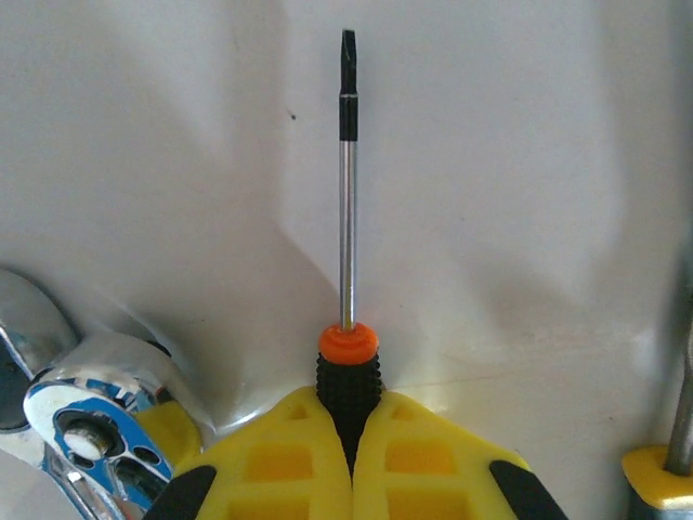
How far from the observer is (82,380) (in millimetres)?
75

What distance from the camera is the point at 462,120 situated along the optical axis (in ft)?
0.221

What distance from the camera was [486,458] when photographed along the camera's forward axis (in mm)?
64

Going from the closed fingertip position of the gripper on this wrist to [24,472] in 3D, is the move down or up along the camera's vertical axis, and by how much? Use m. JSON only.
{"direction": "down", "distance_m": 0.021}

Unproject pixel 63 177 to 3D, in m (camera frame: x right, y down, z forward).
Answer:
(-0.053, -0.015, 0.078)

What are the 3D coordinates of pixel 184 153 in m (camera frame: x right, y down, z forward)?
(-0.028, -0.018, 0.074)

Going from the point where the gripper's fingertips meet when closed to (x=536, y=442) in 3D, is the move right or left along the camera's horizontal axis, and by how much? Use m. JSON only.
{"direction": "right", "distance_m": 0.039}

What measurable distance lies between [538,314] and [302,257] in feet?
0.148

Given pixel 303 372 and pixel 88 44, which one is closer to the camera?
pixel 88 44

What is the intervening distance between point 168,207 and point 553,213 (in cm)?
6.8

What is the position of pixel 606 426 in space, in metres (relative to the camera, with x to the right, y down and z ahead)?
(0.054, 0.034, 0.087)

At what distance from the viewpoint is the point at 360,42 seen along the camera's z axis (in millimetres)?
65

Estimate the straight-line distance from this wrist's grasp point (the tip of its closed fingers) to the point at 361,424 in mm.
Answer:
15

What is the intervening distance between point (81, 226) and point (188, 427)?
0.045 metres

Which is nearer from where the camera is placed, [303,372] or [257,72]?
[257,72]

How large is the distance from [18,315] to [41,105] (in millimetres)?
41

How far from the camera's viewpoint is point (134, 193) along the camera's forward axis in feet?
0.255

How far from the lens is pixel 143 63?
6.9cm

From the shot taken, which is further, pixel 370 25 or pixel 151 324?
pixel 151 324

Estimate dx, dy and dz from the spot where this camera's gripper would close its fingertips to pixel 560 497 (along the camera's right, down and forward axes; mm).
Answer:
(47, 19, 2)

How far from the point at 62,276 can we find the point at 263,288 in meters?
0.043

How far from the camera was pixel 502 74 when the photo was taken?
0.064 metres

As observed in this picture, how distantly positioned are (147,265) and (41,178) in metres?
0.025

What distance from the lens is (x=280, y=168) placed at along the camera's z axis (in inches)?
2.89

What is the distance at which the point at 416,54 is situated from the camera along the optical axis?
64mm
